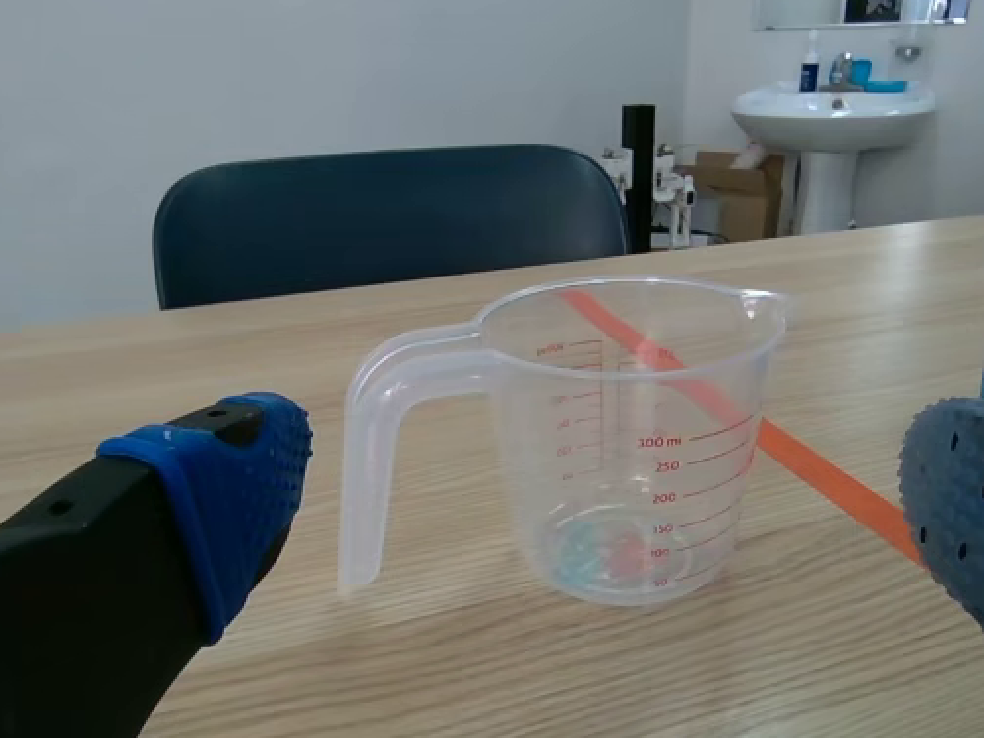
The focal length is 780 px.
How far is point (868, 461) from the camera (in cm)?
33.4
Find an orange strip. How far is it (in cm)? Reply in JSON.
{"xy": [861, 500], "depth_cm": 30.6}
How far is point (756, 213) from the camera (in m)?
2.478
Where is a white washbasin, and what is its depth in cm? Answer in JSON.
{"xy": [790, 121], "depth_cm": 213.6}
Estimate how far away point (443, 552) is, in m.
0.281
